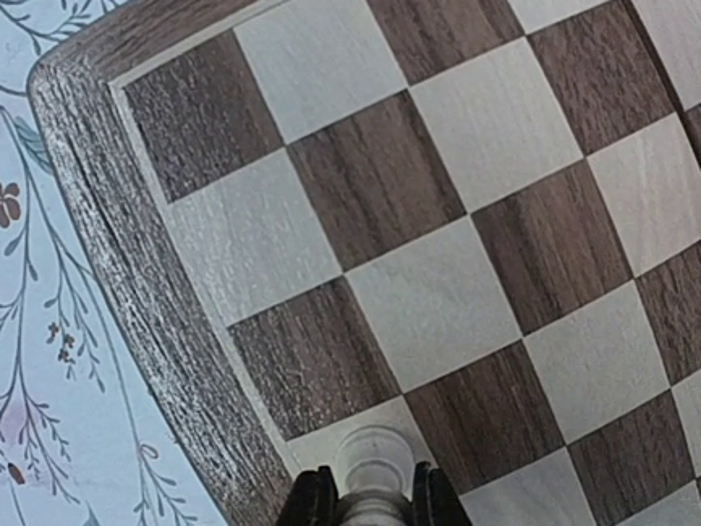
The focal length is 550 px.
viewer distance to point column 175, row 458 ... 154 mm
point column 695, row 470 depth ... 121 mm
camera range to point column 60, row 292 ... 150 mm
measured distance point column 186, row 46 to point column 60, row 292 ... 84 mm
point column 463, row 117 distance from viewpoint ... 115 mm
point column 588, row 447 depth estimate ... 121 mm
